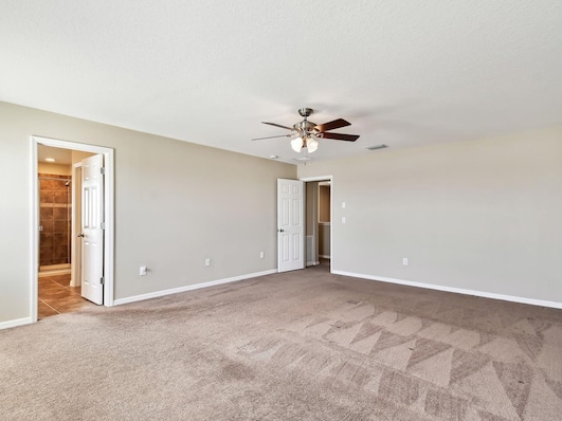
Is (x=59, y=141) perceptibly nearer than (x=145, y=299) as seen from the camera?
Yes

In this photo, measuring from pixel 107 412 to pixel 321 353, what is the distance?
1733mm

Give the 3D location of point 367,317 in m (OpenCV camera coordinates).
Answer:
(1.08, 1.34, 3.81)

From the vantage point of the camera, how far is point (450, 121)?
156 inches

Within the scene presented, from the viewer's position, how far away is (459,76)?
2.70m

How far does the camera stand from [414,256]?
218 inches

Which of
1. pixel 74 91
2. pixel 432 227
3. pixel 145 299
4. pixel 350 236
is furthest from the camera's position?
pixel 350 236

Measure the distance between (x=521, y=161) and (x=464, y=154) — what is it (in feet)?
2.47

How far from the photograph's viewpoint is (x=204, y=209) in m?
5.38

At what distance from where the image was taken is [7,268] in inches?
133

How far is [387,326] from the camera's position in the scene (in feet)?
11.6

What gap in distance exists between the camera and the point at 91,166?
14.7ft

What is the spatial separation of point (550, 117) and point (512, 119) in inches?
17.2

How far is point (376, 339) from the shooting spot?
3.17m

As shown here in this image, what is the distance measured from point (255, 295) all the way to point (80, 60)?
368 centimetres

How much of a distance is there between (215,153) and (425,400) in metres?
4.71

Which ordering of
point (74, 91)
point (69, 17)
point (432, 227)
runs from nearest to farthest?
point (69, 17) < point (74, 91) < point (432, 227)

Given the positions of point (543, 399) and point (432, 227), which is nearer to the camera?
point (543, 399)

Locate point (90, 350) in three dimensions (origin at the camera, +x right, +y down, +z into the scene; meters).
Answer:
(-1.81, 1.33, 2.86)

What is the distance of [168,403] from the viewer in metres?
2.07

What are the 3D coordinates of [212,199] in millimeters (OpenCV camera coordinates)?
(-1247, -202, 5497)

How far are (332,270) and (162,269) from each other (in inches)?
140

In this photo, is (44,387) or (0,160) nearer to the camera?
(44,387)
